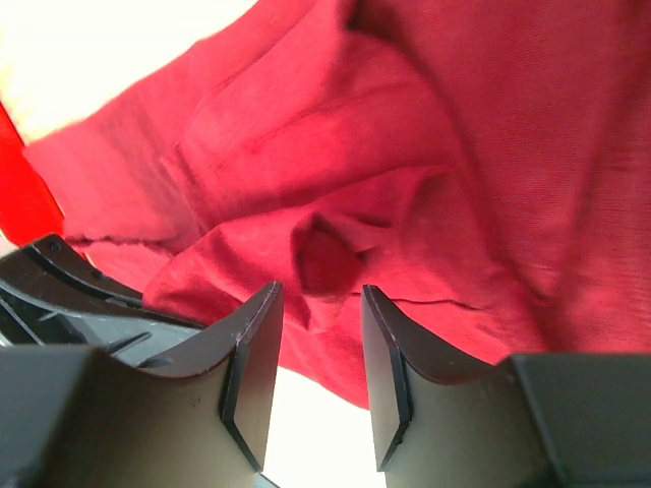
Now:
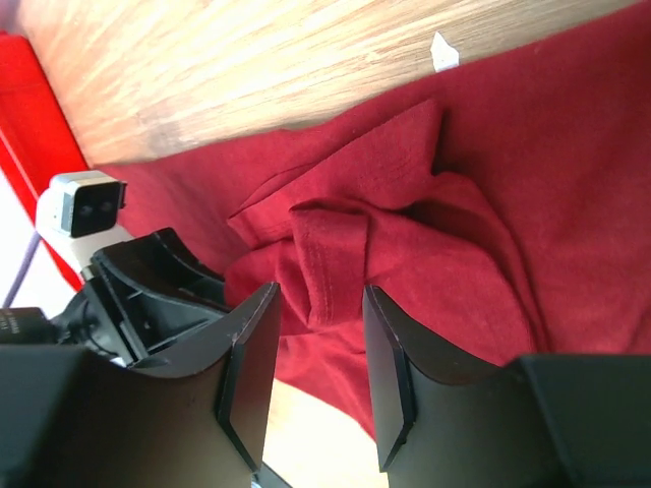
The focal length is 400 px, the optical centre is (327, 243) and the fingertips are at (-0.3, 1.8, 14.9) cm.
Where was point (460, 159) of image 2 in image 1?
[379, 20]
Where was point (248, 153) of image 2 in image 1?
[174, 78]
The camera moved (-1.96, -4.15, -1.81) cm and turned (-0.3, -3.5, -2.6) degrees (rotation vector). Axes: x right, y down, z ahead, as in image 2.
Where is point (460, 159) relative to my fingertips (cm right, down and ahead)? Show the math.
Match in image 1: (379, 20)
Lens distortion: small
With the camera's turn undone = (379, 20) rotated by (0.3, 3.5, 2.6) degrees = (415, 18)
Parallax in y = 18 - 159 = -141 px
Pixels from centre = 18 - 243 = -225 px
Depth = (focal length * move down - pixels from centre * move ahead) / parallax = (400 * (-4.15) - (-225) * (-1.81)) / (-141) = (-1660 - 407.25) / (-141) = -2067.25 / (-141) = 14.7 cm
Right of the camera = (x - centre x) * depth / focal length = (460 - 327) * 14.7 / 400 = 4.9 cm
Down from the camera = (y - centre y) * depth / focal length = (159 - 243) * 14.7 / 400 = -3.1 cm
Offset = (right, down, depth) - fingertips = (4.9, -3.1, 14.7) - (-0.3, 1.8, 14.9) = (5.2, -4.9, -0.2) cm
Would the fingertips close on that exact spot? no
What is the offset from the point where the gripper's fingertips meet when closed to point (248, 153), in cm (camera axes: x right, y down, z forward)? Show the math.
Match in image 1: (174, 78)
Lens distortion: small
With the camera's turn undone = (174, 78) rotated by (0.3, 3.5, 2.6) degrees = (209, 73)
Parallax in y = 73 - 153 = -80 px
Pixels from centre = 73 - 243 = -170 px
Depth = (focal length * move down - pixels from centre * move ahead) / parallax = (400 * (-4.15) - (-170) * (-1.81)) / (-80) = (-1660 - 307.7) / (-80) = -1967.7 / (-80) = 24.6 cm
Right of the camera = (x - centre x) * depth / focal length = (248 - 327) * 24.6 / 400 = -4.9 cm
Down from the camera = (y - centre y) * depth / focal length = (153 - 243) * 24.6 / 400 = -5.5 cm
Offset = (right, down, depth) - fingertips = (-4.9, -5.5, 24.6) - (-0.3, 1.8, 14.9) = (-4.6, -7.3, 9.7) cm
Would the fingertips close on that exact spot? no
